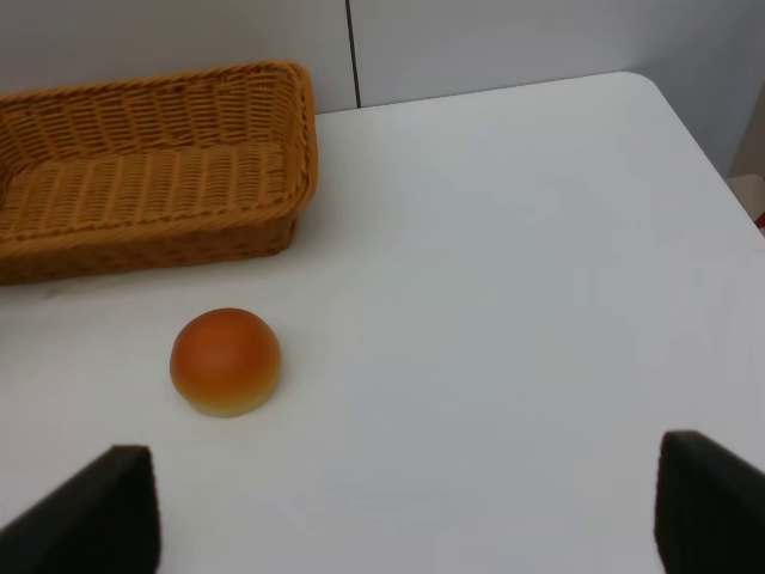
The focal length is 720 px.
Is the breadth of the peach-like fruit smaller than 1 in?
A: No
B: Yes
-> A
